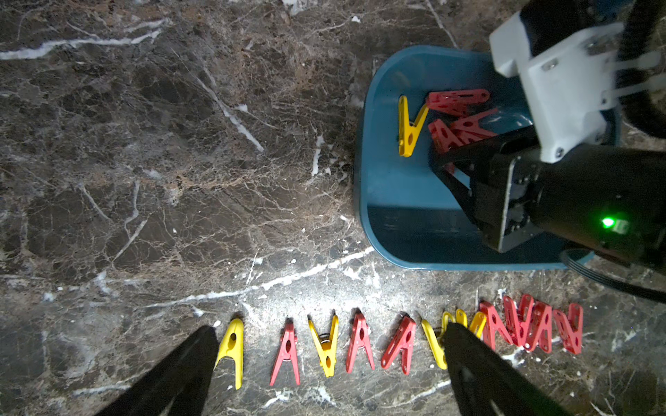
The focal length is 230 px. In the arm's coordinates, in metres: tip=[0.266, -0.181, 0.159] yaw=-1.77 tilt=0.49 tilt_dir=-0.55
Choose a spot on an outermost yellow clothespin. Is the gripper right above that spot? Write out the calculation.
Outermost yellow clothespin: at (327, 347)
Going straight down, the gripper lands at: (302, 252)
Offset right in the image ≈ 0.024 m
Offset up in the image ≈ -0.089 m
Image right, in the arm's axes = (cos(yaw), sin(yaw)) = (cos(-1.77), sin(-1.77)) = (-0.198, -0.980)
Image up, in the arm's axes = (-sin(yaw), cos(yaw)) = (0.980, -0.198)
Move = offset right × image right + offset up × image up = 0.024 × (-0.198, -0.980) + (-0.089) × (0.980, -0.198) = (-0.092, -0.006) m
Goal = tip + move = (0.266, -0.181) + (-0.092, -0.006) = (0.174, -0.187) m
Length of the move = √((-0.092)² + (-0.006)²) = 0.092 m
Lined up (within 0.02 m)? 0.092 ≥ 0.02, so no
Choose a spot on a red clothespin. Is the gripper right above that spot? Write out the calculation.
Red clothespin: at (403, 338)
Going straight down, the gripper lands at: (302, 252)
Offset right in the image ≈ 0.105 m
Offset up in the image ≈ -0.088 m
Image right, in the arm's axes = (cos(yaw), sin(yaw)) = (cos(-1.77), sin(-1.77)) = (-0.198, -0.980)
Image up, in the arm's axes = (-sin(yaw), cos(yaw)) = (0.980, -0.198)
Move = offset right × image right + offset up × image up = 0.105 × (-0.198, -0.980) + (-0.088) × (0.980, -0.198) = (-0.107, -0.085) m
Goal = tip + move = (0.266, -0.181) + (-0.107, -0.085) = (0.159, -0.266) m
Length of the move = √((-0.107)² + (-0.085)²) = 0.137 m
Lined up (within 0.02 m)? 0.137 ≥ 0.02, so no
